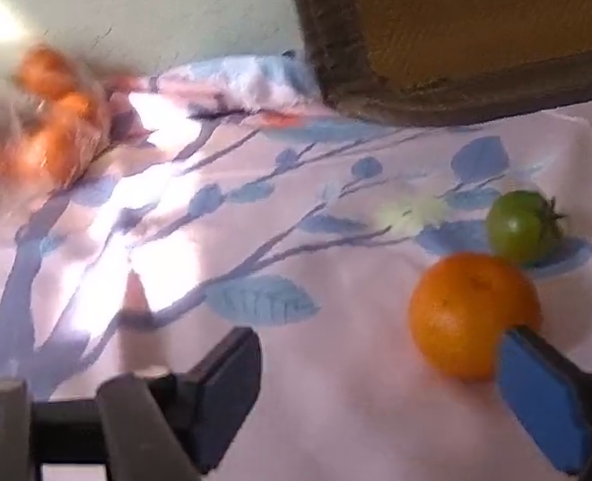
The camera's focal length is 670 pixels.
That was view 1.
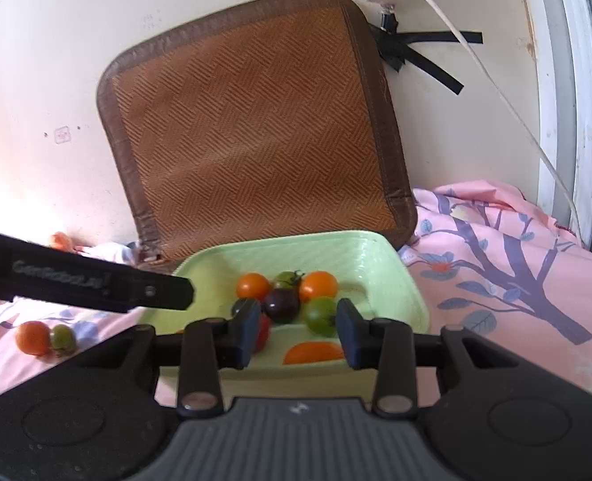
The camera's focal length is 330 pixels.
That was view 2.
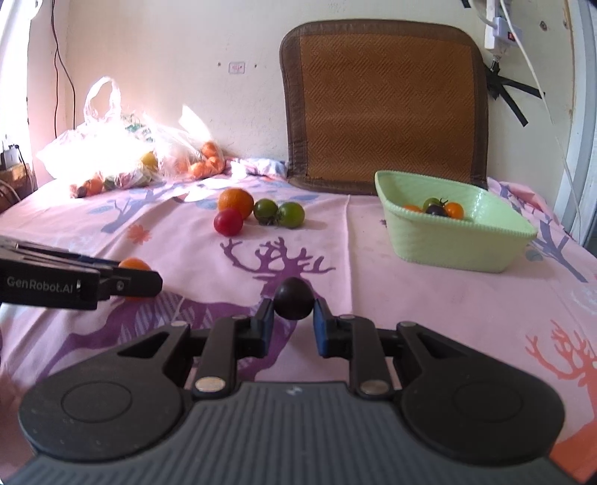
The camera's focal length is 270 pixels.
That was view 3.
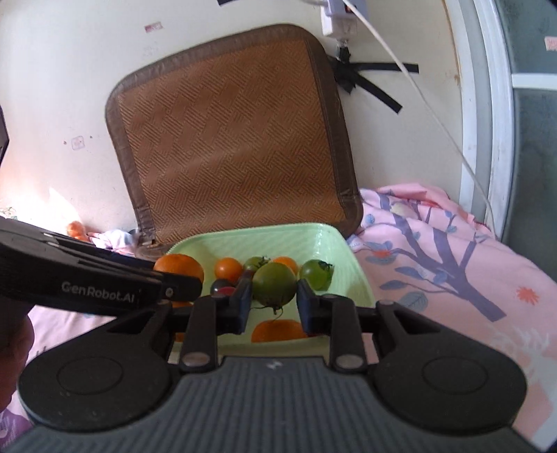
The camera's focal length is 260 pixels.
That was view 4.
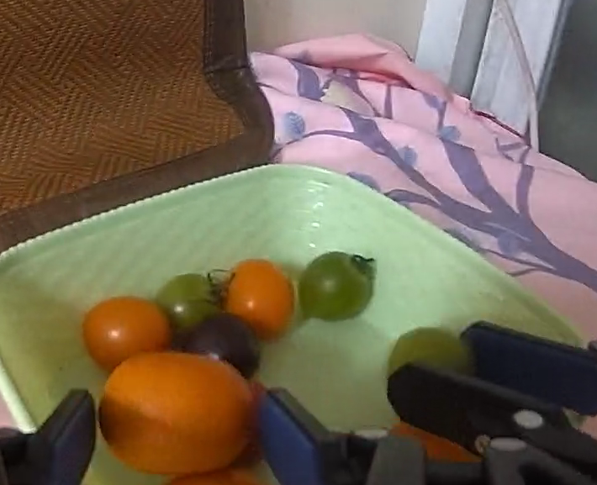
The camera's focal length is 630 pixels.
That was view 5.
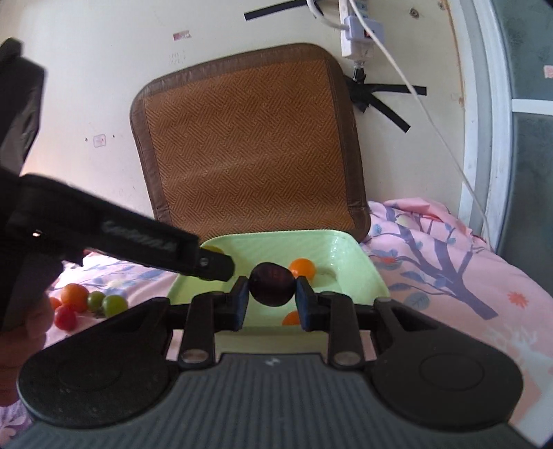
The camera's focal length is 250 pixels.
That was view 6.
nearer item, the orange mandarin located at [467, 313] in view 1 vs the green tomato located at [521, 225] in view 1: the orange mandarin
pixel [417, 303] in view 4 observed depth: 20.1 centimeters
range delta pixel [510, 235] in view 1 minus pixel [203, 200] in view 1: -8.9 centimeters
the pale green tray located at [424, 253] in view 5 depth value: 25.4 centimeters
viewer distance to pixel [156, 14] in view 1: 39.6 centimeters
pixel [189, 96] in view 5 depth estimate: 39.1 centimeters
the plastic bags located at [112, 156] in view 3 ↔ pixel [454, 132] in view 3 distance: 63.7 centimeters
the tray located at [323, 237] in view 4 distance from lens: 26.3 centimeters
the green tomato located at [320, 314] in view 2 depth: 23.3 centimeters
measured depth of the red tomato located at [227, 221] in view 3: 27.3 centimeters
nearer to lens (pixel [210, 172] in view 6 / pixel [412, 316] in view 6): pixel [412, 316] in view 6
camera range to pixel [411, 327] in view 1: 20.4 centimeters
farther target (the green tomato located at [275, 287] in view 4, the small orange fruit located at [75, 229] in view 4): the small orange fruit
